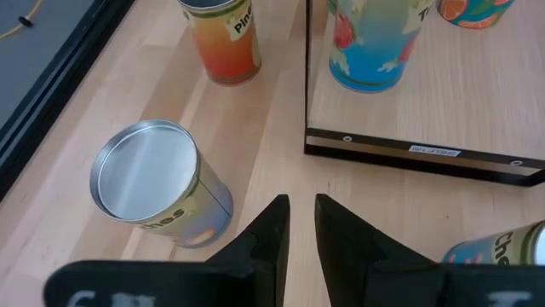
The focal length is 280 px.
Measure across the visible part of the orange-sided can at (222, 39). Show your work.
Actual size ≈ 6.1 cm
Edge pixels: (196, 44), (255, 34)
Size in the image = √((255 − 196)² + (44 − 34)²) = 60 px
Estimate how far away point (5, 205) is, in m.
0.268
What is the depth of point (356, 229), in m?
0.074
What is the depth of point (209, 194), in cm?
19.4
